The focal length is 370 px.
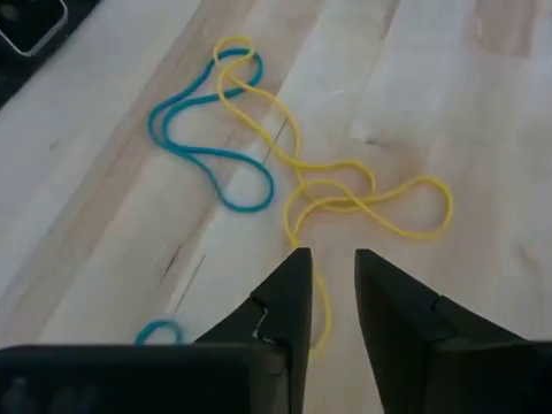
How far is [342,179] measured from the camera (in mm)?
186

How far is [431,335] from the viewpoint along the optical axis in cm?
6.0

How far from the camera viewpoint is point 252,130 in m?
0.202

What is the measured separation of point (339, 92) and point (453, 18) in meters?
0.100

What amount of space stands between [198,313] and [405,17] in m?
0.217

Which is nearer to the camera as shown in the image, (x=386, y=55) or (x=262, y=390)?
(x=262, y=390)

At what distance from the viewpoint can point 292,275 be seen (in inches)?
3.34

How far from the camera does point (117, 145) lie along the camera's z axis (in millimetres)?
203

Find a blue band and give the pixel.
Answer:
(207,151)

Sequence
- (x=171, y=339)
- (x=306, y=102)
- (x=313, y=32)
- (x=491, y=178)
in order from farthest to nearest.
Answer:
(x=313, y=32) → (x=306, y=102) → (x=491, y=178) → (x=171, y=339)

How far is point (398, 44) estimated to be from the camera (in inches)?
8.86

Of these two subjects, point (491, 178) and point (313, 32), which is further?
point (313, 32)

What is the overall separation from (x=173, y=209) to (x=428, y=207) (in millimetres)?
123

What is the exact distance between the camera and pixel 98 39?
0.240 m

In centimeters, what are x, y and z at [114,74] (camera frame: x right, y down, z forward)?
(-9.4, -7.8, 22.6)

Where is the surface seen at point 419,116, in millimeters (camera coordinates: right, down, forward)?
(79, -50, 200)

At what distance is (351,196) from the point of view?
0.592 feet

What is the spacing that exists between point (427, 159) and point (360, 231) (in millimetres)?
55
